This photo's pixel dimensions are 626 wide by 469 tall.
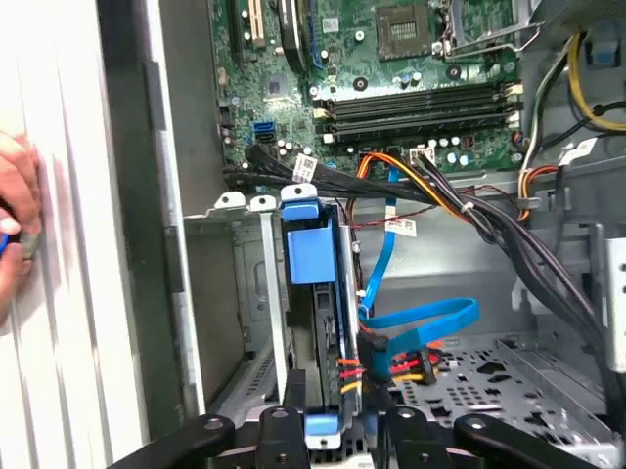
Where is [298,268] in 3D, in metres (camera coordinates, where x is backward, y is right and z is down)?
(-0.189, -0.006, 0.014)

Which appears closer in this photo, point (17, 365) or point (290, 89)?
point (290, 89)

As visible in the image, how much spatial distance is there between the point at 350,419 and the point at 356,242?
0.114 m

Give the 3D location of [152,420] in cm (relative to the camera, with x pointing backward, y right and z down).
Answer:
(-18.2, -7.5, 8.6)

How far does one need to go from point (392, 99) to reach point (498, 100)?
8.2 cm

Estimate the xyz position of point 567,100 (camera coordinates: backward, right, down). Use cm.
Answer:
(-31.2, 20.9, -11.3)

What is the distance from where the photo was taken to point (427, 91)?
309 millimetres

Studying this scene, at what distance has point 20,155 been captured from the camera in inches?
13.56

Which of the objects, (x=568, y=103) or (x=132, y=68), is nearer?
(x=132, y=68)

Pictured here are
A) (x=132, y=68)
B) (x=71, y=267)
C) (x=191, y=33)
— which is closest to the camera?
(x=132, y=68)

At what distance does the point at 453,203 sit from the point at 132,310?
0.207m

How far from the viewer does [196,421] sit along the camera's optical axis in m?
0.110

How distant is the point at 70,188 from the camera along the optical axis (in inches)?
14.52

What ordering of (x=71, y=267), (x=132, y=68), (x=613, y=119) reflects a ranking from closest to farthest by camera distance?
(x=132, y=68) → (x=613, y=119) → (x=71, y=267)

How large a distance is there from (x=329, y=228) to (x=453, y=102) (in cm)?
19.0

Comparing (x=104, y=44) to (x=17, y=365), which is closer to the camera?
(x=104, y=44)

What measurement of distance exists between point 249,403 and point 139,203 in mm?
133

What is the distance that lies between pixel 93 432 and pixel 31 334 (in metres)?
0.114

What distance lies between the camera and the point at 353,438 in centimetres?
19.6

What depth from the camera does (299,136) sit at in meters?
0.325

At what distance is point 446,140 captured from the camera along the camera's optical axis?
0.998 feet

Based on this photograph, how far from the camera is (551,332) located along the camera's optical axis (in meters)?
0.297

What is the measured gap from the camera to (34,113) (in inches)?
14.49
